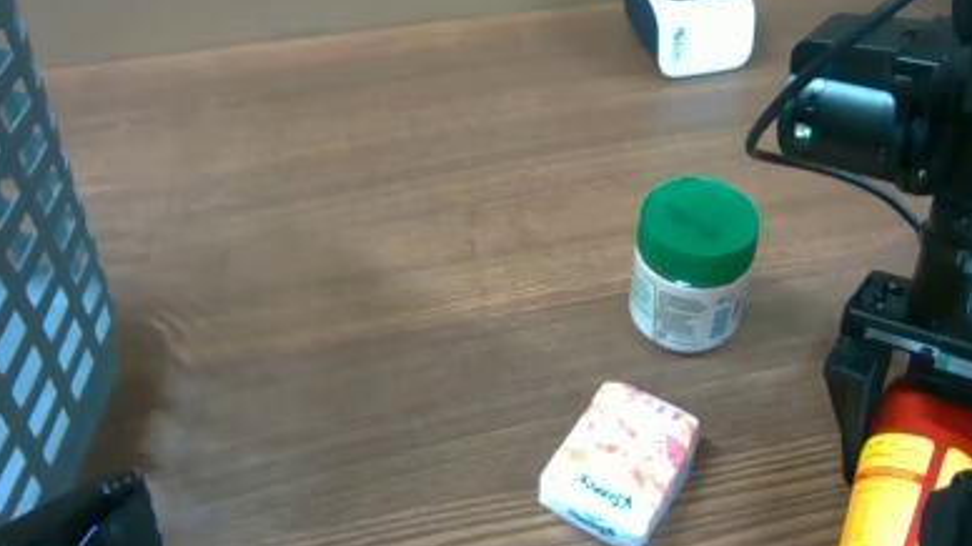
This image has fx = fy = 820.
How far to the side of the end effector does the green-lidded jar located at (697, 231) lie?
About 77 millimeters to the right.
Distance the end effector must still advance to draw level with the green-lidded jar located at (697, 231)?
Estimated 322 millimeters.
